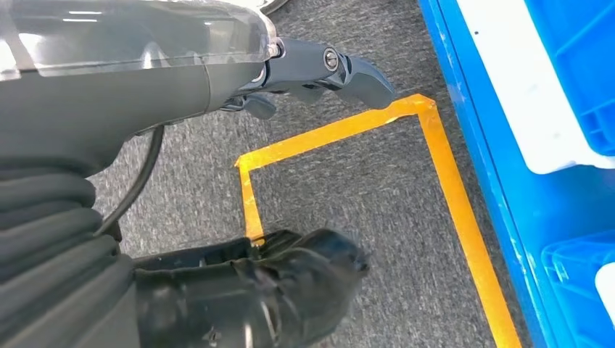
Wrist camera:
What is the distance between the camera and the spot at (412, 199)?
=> ~71.3 cm
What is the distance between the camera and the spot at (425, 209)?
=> ~70.6 cm
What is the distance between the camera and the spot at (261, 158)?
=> ~77.5 cm
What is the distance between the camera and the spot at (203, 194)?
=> ~78.3 cm
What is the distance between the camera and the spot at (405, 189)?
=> ~71.8 cm
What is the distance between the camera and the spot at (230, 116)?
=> ~80.4 cm
